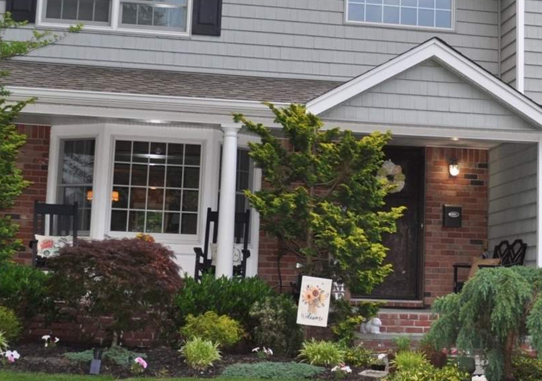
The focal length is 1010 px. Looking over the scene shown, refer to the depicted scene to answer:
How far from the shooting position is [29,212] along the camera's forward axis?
12.9 m

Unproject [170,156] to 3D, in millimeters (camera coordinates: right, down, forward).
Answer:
(-1228, -421, 12559)

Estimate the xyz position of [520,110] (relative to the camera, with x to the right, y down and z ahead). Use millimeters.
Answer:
(2886, -928, 11585)

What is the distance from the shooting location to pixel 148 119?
37.5ft

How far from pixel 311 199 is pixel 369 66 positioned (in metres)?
3.71

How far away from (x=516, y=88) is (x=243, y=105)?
353 centimetres

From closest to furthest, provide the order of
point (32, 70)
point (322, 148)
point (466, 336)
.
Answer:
point (466, 336) < point (322, 148) < point (32, 70)

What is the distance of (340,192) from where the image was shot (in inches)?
403

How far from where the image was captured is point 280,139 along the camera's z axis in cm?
1227

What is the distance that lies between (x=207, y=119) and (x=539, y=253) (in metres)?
4.19

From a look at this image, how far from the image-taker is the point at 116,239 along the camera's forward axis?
10151mm

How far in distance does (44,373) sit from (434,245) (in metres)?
6.41

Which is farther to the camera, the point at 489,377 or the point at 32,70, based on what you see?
the point at 32,70

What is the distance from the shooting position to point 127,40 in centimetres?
1299

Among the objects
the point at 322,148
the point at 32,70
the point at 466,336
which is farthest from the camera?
the point at 32,70

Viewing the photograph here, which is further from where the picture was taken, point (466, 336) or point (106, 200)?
point (106, 200)

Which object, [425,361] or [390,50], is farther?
[390,50]

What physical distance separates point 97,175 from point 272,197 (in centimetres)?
313

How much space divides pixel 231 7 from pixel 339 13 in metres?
1.43

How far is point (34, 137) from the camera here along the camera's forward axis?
1294 centimetres

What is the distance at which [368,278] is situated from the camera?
391 inches

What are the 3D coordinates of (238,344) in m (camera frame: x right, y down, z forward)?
(-0.31, 1.52, 10.18)

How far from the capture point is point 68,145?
41.7 ft
